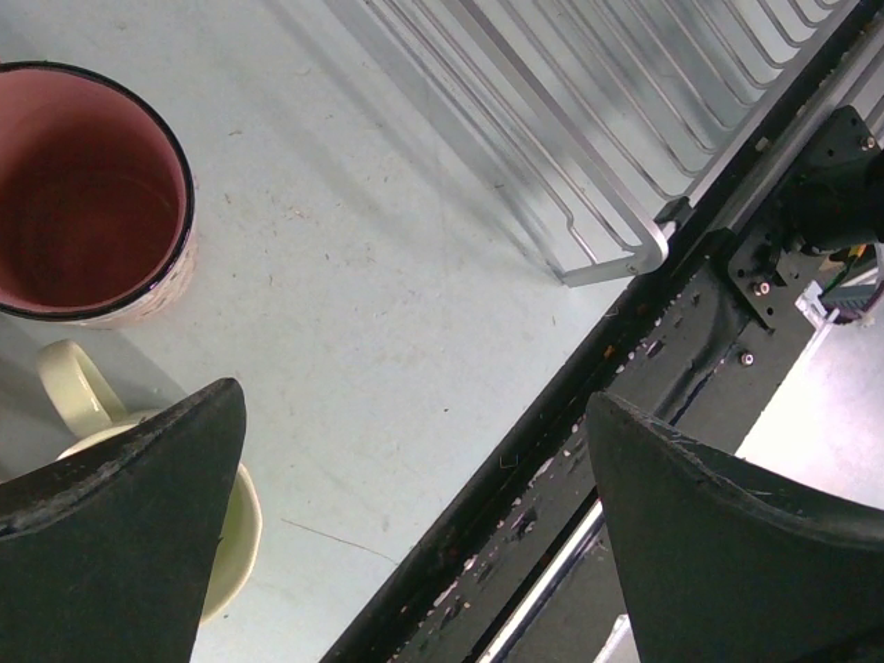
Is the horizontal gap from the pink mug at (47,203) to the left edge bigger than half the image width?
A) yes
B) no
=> B
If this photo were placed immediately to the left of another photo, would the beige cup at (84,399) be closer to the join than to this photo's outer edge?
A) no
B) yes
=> A
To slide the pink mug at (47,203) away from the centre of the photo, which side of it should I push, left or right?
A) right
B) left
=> A
